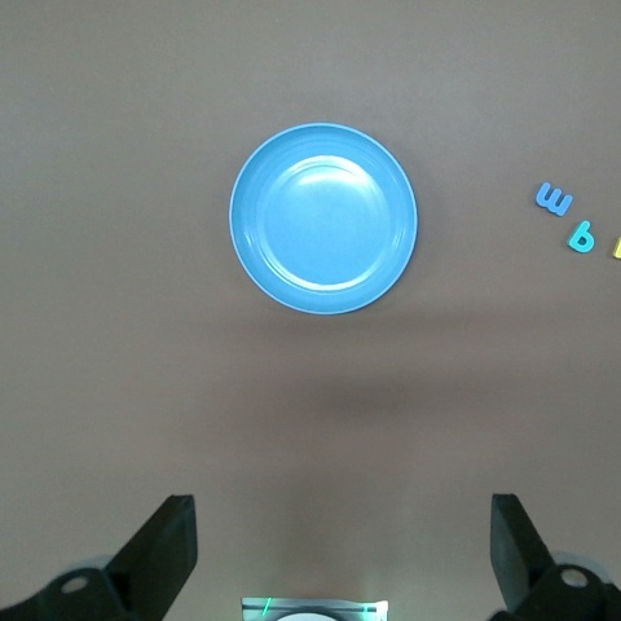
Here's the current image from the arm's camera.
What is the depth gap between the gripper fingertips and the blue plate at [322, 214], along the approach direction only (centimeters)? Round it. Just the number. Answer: 39
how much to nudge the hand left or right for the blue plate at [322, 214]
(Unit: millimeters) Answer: left 49
